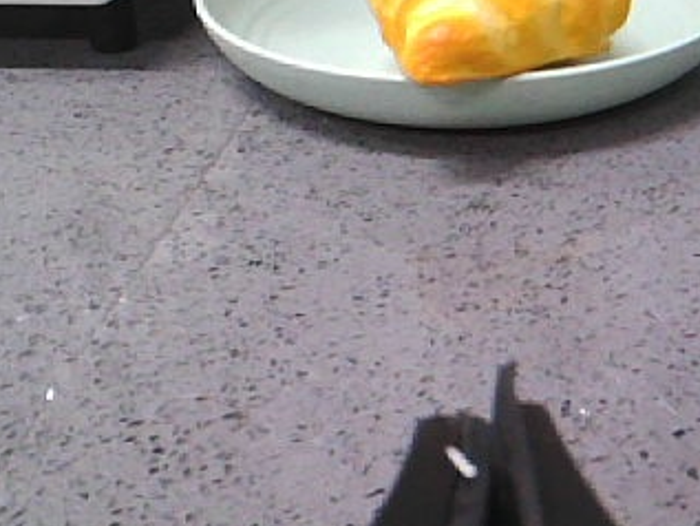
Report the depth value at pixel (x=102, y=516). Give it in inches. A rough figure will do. 8 inches
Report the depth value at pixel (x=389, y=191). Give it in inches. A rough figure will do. 12 inches
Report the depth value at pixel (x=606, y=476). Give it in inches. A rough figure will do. 8 inches
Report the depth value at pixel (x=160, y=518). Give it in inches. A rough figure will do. 8 inches
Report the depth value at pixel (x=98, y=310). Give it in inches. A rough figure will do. 11 inches
